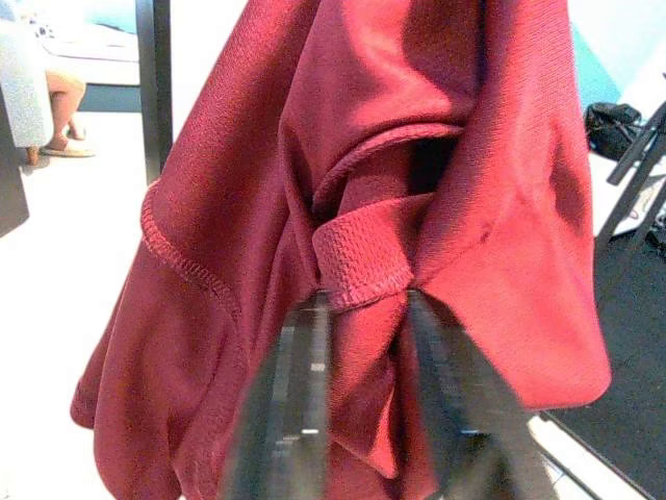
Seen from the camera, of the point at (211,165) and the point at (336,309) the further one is the point at (211,165).
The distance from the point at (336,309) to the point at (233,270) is 48 millimeters.
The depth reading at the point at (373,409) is 98 millimeters.
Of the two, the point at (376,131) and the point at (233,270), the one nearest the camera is the point at (376,131).
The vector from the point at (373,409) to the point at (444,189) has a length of 53 millimeters.
